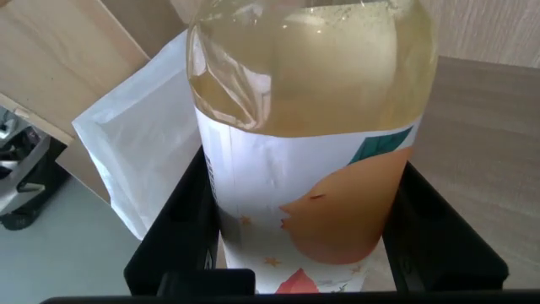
Estimate how far from the lens the spot at <82, 103> is.
1) 190 cm 2) 93 cm 3) 133 cm 4) 65 cm
4
which one is more distant the spot at <144, 179> or the spot at <35, 277>
1) the spot at <35, 277> 2) the spot at <144, 179>
1
Does the spot at <109, 130> appear deeper in the image than the spot at <43, 114>?
1) Yes 2) No
2
is the spot at <461, 154> closer than 90 cm to the camera
1) Yes 2) No
1
Between the spot at <82, 103> and the spot at <144, 179>, how far is it?
1) 172 cm 2) 87 cm 3) 44 cm
3
how about the spot at <125, 124>, is it farther than 10 cm from the camera
1) Yes 2) No
1
